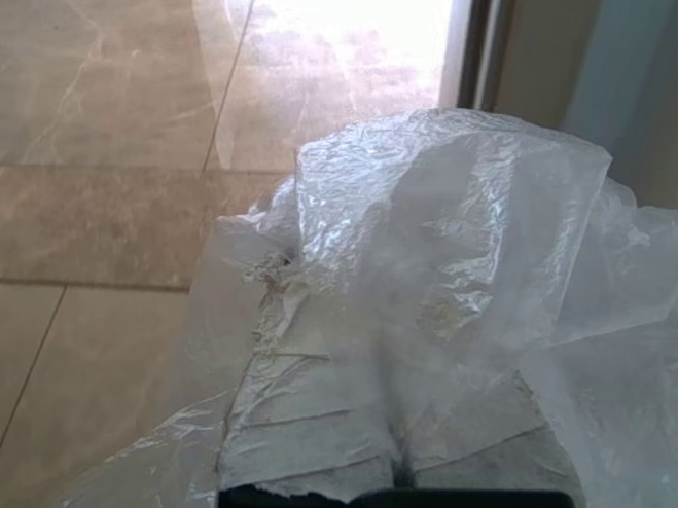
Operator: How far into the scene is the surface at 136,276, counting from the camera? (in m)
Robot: 0.957
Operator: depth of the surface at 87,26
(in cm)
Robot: 140.0
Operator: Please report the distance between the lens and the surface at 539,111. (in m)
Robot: 0.666
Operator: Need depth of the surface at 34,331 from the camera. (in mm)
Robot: 893
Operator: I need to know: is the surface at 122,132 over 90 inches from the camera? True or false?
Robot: False.
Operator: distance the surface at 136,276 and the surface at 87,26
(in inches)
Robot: 29.1
